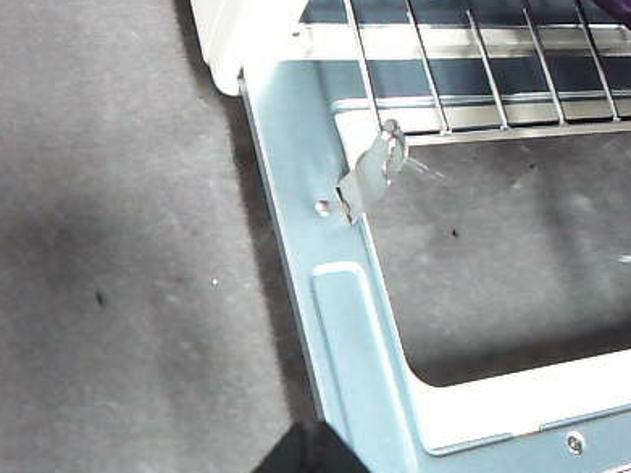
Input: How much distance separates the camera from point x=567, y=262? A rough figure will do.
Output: Roughly 327 mm
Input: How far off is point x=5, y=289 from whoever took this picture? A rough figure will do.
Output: Roughly 247 mm
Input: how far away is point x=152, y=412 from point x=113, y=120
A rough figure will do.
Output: Roughly 113 mm
